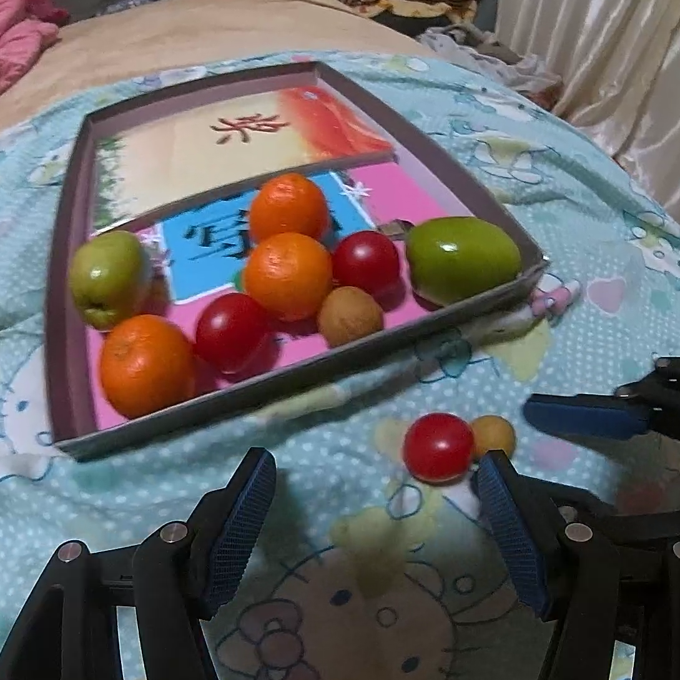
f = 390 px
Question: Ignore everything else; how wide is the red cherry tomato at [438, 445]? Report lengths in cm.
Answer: 2.8 cm

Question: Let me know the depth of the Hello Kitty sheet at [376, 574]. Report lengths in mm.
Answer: 124 mm

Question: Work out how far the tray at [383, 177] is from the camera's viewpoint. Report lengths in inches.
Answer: 9.2 in

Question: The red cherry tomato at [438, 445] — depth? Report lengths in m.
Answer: 0.142 m

